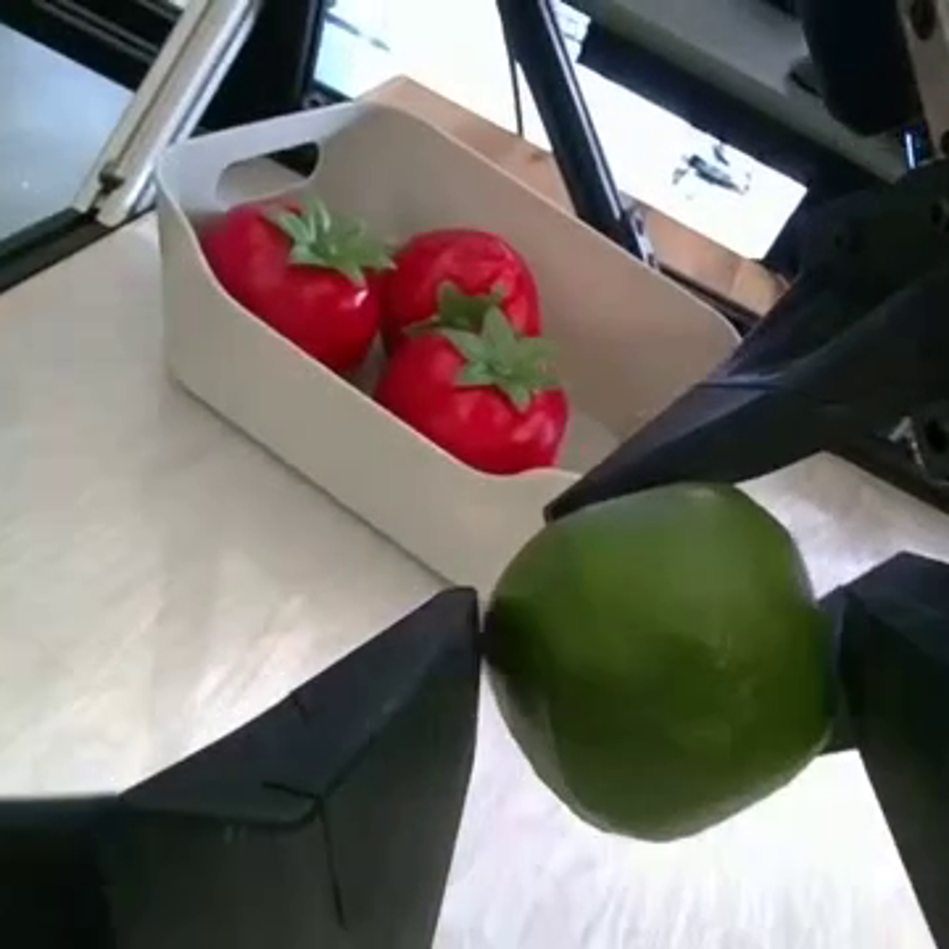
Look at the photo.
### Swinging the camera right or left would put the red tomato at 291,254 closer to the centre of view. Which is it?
Left.

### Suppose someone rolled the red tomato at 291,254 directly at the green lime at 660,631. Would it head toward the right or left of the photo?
Right.

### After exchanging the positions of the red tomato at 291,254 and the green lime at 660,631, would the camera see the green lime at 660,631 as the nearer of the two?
No.

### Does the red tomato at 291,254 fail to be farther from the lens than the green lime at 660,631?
No.

